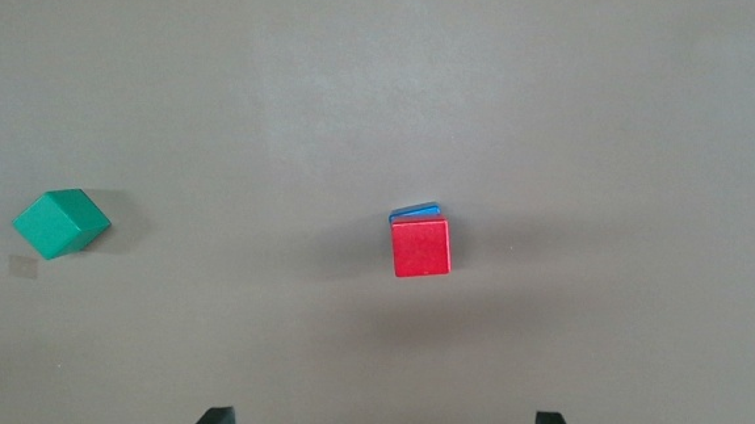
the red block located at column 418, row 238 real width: 4.8 centimetres.
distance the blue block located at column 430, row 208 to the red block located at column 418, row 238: 5.7 centimetres.
